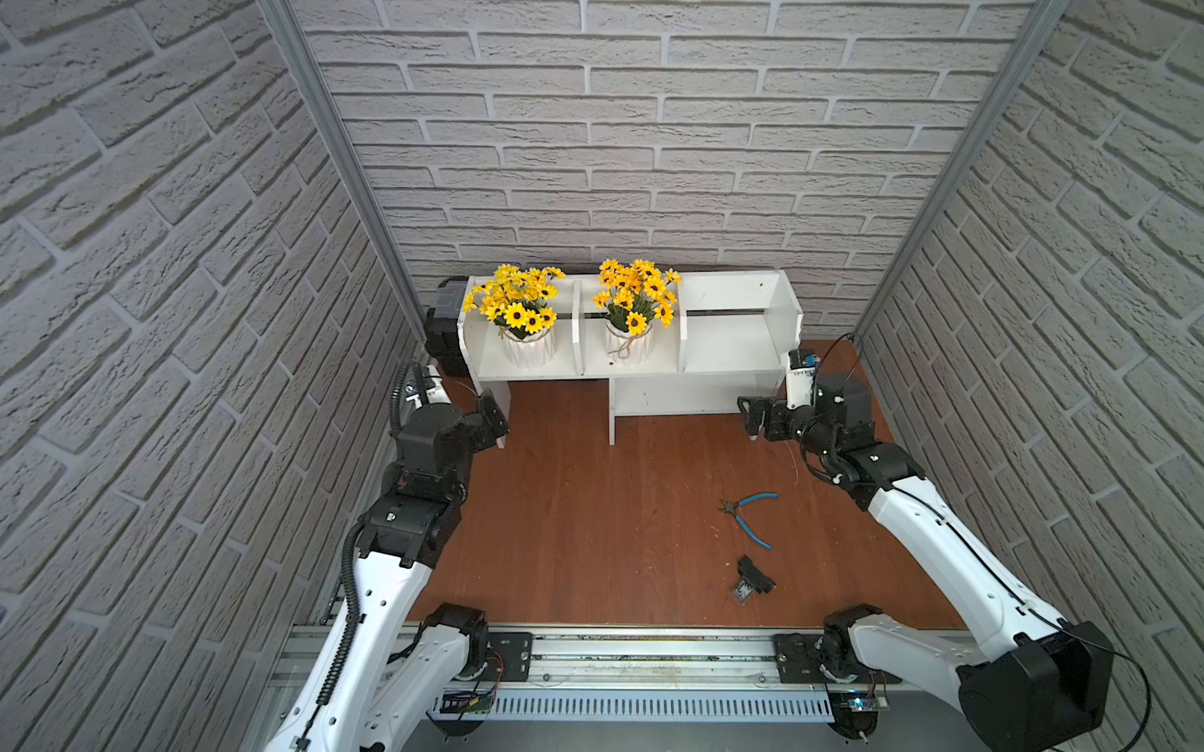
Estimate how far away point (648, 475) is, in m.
0.976
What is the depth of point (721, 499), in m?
0.944
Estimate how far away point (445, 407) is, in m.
0.527
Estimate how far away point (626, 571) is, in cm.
85.2
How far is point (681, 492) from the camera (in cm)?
95.3
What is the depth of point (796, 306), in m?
0.785
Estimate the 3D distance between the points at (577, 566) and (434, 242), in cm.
79.8
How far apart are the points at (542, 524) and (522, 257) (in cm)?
62.8
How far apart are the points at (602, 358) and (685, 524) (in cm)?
37.3
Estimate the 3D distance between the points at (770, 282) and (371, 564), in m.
0.758
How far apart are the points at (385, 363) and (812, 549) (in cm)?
102.3
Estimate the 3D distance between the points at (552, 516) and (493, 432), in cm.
35.3
